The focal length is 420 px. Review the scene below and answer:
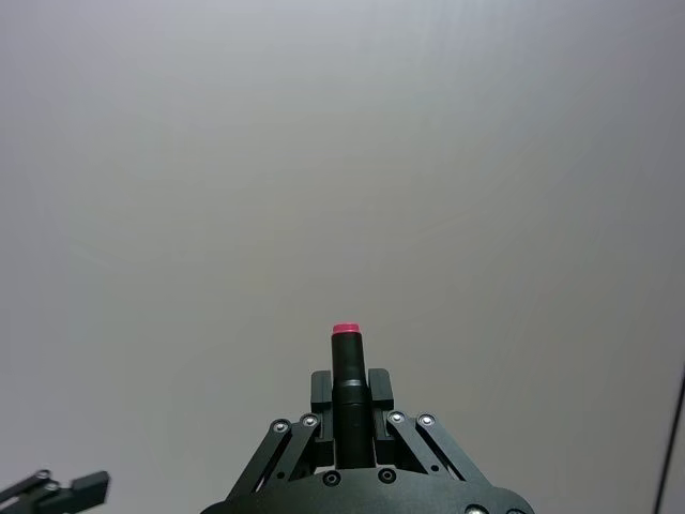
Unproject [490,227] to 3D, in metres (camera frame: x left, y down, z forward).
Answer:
(-0.124, -0.025, 0.357)

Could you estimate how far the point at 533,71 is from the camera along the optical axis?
13.72 inches

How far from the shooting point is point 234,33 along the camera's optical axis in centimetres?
38.3

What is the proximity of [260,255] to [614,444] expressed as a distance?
0.356m

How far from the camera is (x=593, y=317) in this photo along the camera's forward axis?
345mm

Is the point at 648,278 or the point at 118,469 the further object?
the point at 118,469

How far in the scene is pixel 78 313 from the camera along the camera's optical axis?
0.425 m

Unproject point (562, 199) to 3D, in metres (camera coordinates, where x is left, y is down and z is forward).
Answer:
(-0.181, -0.048, 0.347)

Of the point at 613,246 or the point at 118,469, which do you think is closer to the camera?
the point at 613,246

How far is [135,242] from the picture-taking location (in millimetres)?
411

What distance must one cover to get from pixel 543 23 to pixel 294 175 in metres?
0.245

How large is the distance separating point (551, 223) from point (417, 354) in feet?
0.529

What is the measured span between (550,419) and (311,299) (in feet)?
0.782

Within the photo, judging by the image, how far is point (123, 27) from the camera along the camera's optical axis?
0.392 meters

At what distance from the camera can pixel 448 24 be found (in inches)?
14.21

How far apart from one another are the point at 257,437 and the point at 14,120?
396 millimetres

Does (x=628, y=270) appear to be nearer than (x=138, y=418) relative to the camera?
Yes

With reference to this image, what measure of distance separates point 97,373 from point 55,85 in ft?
0.952

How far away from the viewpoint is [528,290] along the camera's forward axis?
1.163 ft

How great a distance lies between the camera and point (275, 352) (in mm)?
405

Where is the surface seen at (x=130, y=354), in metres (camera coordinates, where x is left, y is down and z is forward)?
(0.219, 0.100, 0.427)
